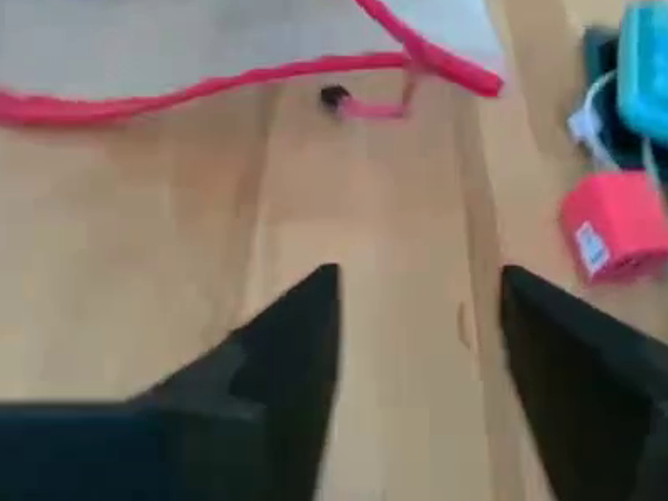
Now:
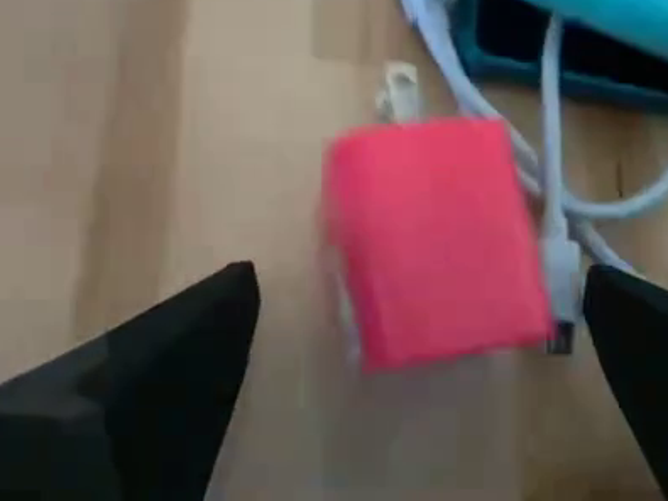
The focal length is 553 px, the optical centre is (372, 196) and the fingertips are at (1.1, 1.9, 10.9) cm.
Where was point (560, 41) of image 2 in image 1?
[651, 149]
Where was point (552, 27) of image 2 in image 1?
[645, 144]
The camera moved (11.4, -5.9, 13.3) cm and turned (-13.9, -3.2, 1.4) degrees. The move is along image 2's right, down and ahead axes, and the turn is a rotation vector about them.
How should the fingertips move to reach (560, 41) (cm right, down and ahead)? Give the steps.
Match in image 1: (651, 149)
Lens distortion: small
Without the rotation = (651, 149) rotated by (13.9, 3.2, -1.4) degrees = (705, -4)
Disparity in x = 705 - 560 = 145 px
Pixels from centre = 705 - 372 = 333 px
Depth = (focal length · move right - pixels from centre · move ahead) / disparity = (553 · 11.4 - 333 · 13.3) / 145 = (6304.2 - 4428.9) / 145 = 1875.3 / 145 = 12.9 cm
Right of the camera = (x - centre x) · depth / focal length = (560 - 372) · 12.9 / 553 = 4.4 cm
Down from the camera = (y - centre y) · depth / focal length = (41 - 196) · 12.9 / 553 = -3.6 cm
From the fingertips = (right, down, depth) - fingertips = (4.4, -3.6, 12.9) - (1.1, 1.9, 10.9) = (3.3, -5.5, 2.0) cm
Would the fingertips close on that exact spot? no
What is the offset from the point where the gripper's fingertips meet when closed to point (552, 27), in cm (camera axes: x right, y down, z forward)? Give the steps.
Match in image 1: (645, 144)
Lens distortion: small
Without the rotation = (645, 144) rotated by (13.9, 3.2, -1.4) degrees = (699, -9)
Disparity in x = 699 - 552 = 147 px
Pixels from centre = 699 - 372 = 327 px
Depth = (focal length · move right - pixels from centre · move ahead) / disparity = (553 · 11.4 - 327 · 13.3) / 147 = (6304.2 - 4349.1) / 147 = 1955.1 / 147 = 13.3 cm
Right of the camera = (x - centre x) · depth / focal length = (552 - 372) · 13.3 / 553 = 4.3 cm
Down from the camera = (y - centre y) · depth / focal length = (27 - 196) · 13.3 / 553 = -4.1 cm
From the fingertips = (right, down, depth) - fingertips = (4.3, -4.1, 13.3) - (1.1, 1.9, 10.9) = (3.2, -6.0, 2.4) cm
Would the fingertips close on that exact spot? no
